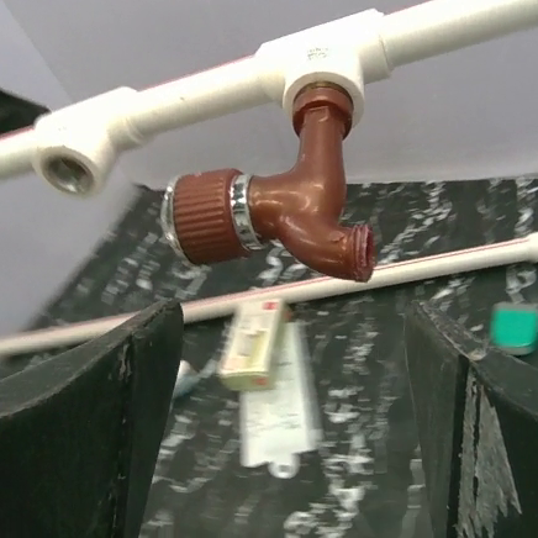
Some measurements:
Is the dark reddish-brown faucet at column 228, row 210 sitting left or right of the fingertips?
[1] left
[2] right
1

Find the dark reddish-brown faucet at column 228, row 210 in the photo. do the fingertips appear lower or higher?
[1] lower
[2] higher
1

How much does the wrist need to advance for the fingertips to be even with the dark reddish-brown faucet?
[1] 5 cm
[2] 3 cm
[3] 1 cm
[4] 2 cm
1

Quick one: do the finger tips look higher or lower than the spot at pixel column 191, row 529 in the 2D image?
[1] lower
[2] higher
2

